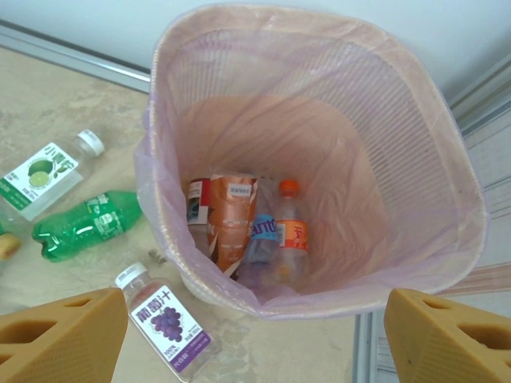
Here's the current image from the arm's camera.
(1) What's the distance from the claw tips to the green bottle at pixel (84, 223)? Use cm. Answer in a sentence.
Solution: Right now, the green bottle at pixel (84, 223) is 37.0 cm from the gripper tips.
(2) Is the tool tip left of the grape-label bottle at pixel (166, 327)?
Solution: No.
(3) Please find the distance between the orange-labelled bottle at pixel (292, 236) and the gripper's fingertips. Use cm. Reply in plain English.
Solution: Straight-line range from the fingertips to the orange-labelled bottle at pixel (292, 236): 35.8 cm.
(4) How far forward along the gripper's pointing direction does the grape-label bottle at pixel (166, 327) sit relative to the gripper's fingertips? Use cm. Answer in a sentence.
Solution: Along the gripper's pointing direction, the grape-label bottle at pixel (166, 327) lies ahead of the fingertips by 19.9 cm.
